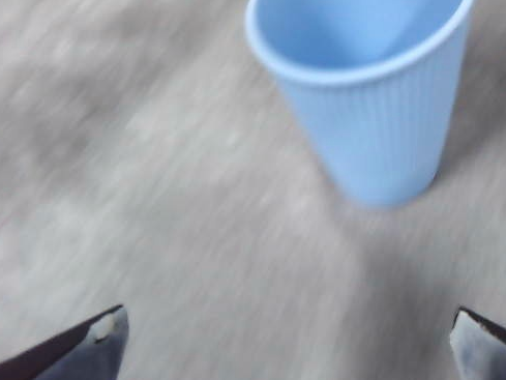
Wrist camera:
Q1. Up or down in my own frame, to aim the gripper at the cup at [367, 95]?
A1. up

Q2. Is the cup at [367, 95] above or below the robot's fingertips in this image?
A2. above

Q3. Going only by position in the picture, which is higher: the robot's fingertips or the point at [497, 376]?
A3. the robot's fingertips

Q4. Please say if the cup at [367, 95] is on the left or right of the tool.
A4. right

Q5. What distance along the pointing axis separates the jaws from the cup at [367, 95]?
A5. 1.8 in

